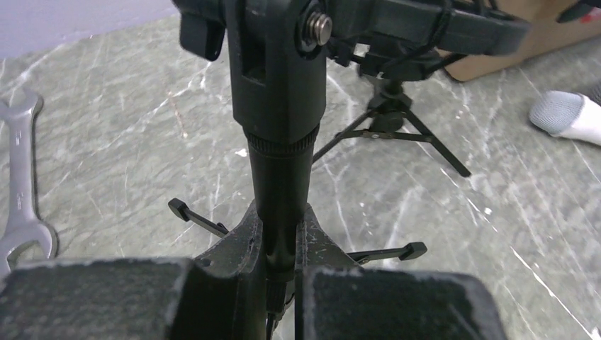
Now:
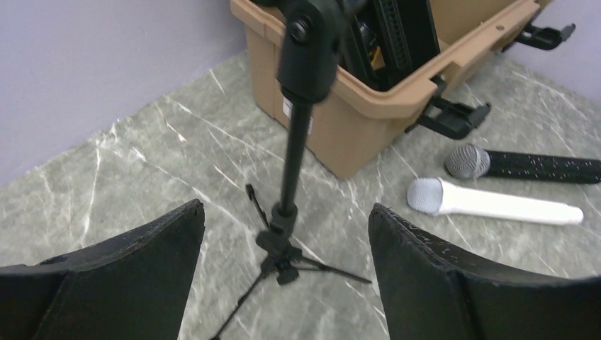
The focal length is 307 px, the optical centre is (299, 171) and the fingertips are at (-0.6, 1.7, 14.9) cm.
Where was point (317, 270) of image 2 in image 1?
[415, 140]
